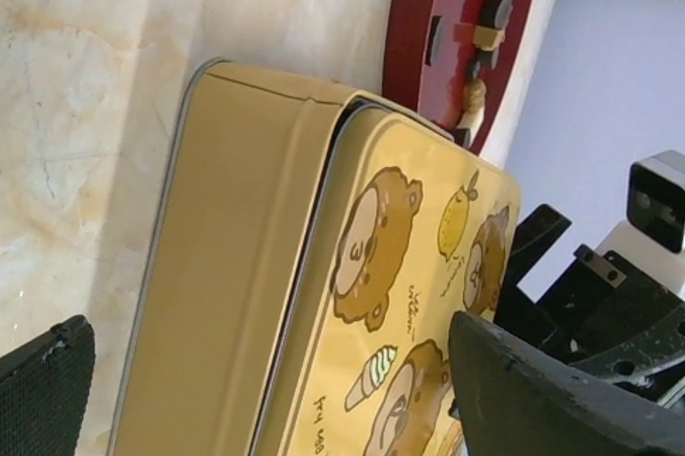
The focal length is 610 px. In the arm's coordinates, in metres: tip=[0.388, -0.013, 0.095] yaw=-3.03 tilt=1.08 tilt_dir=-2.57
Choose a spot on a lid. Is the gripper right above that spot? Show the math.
Lid: at (413, 221)
Going straight down, the gripper lands at: (49, 251)
Gap right in the picture: about 0.113 m
Gap up in the picture: about -0.015 m, after correcting for the viewing angle (in raw pixels, the point is above the landing spot)
Picture right, in the arm's axes = (cos(yaw), sin(yaw)) = (cos(-3.03), sin(-3.03)) = (-0.994, -0.111)
Picture up, in the arm's axes = (-sin(yaw), cos(yaw)) = (0.111, -0.994)
Move = gap right * picture right + gap up * picture up = 0.113 * (-0.994, -0.111) + (-0.015) * (0.111, -0.994) = (-0.114, 0.002) m
Target = tip + move = (0.388, -0.013) + (-0.114, 0.002) = (0.274, -0.011) m
Length of the move = sqrt((-0.114)^2 + 0.002^2) = 0.114 m
Lined up (within 0.02 m)? 0.114 >= 0.02, so no
